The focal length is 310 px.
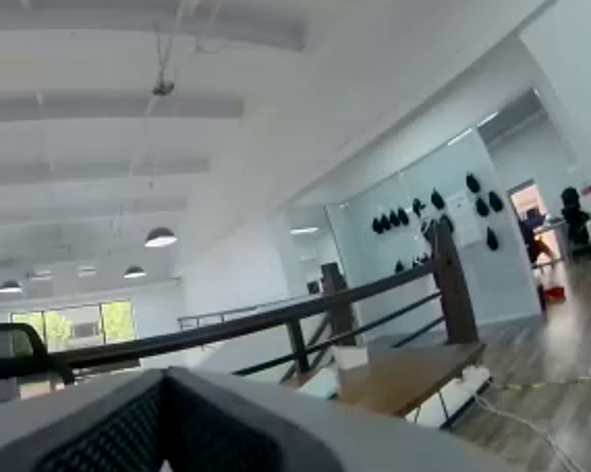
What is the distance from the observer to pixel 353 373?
3.931ft

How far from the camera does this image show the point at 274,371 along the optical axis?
3.12m

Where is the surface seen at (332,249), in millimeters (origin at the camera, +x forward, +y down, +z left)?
(5766, 236, -656)

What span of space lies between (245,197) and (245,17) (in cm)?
257.7

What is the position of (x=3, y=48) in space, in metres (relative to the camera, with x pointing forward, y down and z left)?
(1.599, -1.700, 2.389)

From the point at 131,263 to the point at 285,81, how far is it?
17.609 ft

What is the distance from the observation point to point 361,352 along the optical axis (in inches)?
51.92

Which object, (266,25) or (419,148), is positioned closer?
(266,25)

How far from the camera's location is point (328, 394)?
96.5 centimetres

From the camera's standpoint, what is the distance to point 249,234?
5.03 m

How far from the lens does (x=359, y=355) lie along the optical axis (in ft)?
4.31

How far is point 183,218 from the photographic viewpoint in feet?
21.90

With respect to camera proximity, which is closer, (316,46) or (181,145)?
(316,46)

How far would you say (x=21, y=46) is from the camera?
1.72 m

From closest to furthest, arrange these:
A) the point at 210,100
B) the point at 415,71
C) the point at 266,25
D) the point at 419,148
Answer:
the point at 415,71, the point at 266,25, the point at 210,100, the point at 419,148

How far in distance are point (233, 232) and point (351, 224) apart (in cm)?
209.7

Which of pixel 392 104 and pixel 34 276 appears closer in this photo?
pixel 392 104

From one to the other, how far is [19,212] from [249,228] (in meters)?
4.29

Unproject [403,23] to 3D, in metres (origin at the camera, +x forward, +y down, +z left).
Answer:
(2.462, -1.730, -1.040)

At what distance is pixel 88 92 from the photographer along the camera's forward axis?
2803 mm

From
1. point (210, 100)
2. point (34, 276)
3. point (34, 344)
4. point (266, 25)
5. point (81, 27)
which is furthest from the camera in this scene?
point (34, 276)

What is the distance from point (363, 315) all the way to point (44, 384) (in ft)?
17.32

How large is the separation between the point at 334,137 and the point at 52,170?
4.09 m
